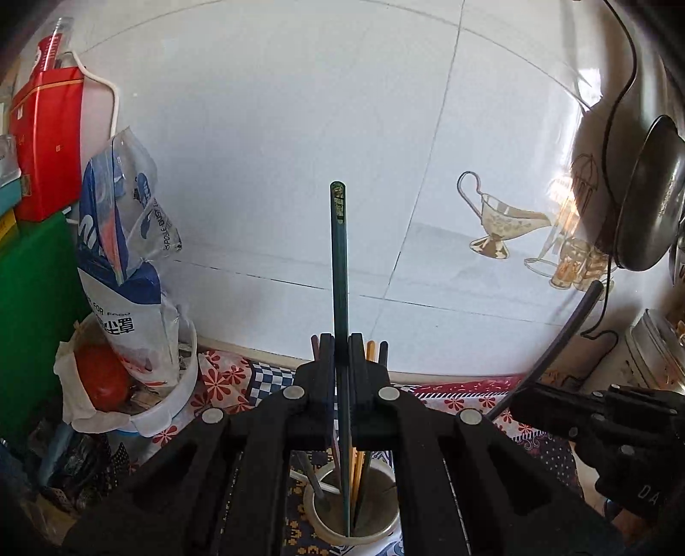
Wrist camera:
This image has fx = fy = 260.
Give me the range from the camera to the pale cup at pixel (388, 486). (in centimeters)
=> ~18.9 cm.
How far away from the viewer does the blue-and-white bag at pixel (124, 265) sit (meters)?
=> ~0.119 m.
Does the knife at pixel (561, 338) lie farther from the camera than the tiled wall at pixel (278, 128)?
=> Nope.
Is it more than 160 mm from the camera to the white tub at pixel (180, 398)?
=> Yep.
